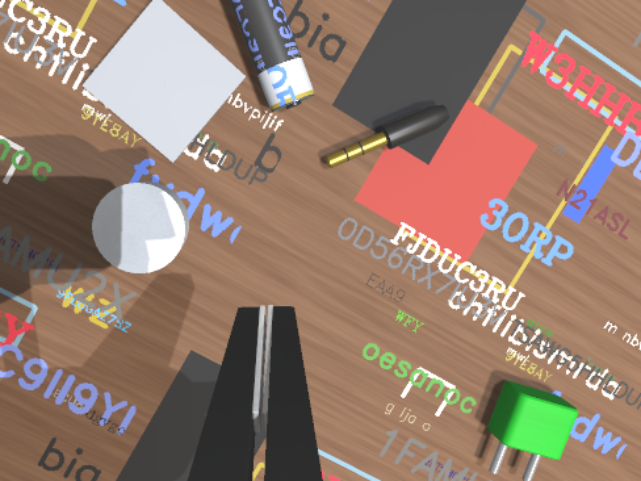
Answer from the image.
What's farther from the viewpoint: pixel column 499, row 408 or the tile at column 164, row 79?
pixel column 499, row 408
What's farther from the viewpoint: pixel column 545, row 275 or the cap at column 141, row 226?
pixel column 545, row 275
Depth estimate for the plug at column 394, row 134, please.
263 millimeters
Taking depth into account, what's the distance between the cap at column 141, row 226 and the tile at column 164, row 79?
68 millimeters
How far is the plug at column 394, row 134 to the battery at column 263, row 21?
76 millimeters
